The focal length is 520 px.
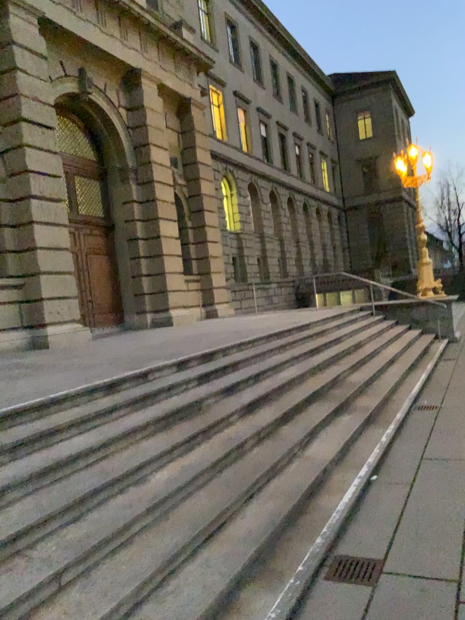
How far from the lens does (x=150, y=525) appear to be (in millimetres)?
3119

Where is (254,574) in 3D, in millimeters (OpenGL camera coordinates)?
(132, -1561, -2973)

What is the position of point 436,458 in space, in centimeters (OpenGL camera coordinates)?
(193, -146, -486)

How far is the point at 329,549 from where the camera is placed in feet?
11.2

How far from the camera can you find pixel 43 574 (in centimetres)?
252

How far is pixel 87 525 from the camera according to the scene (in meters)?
2.95

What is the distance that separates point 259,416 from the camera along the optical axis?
190 inches

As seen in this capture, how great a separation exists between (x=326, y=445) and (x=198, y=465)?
149cm

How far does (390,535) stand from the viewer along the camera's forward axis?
3.52 metres

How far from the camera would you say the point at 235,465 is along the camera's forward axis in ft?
13.2

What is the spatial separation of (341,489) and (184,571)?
6.11ft

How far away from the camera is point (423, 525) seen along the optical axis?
363 cm

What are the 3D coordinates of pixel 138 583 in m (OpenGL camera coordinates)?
(-0.46, -1.39, -2.56)

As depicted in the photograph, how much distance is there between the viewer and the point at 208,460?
12.8 ft
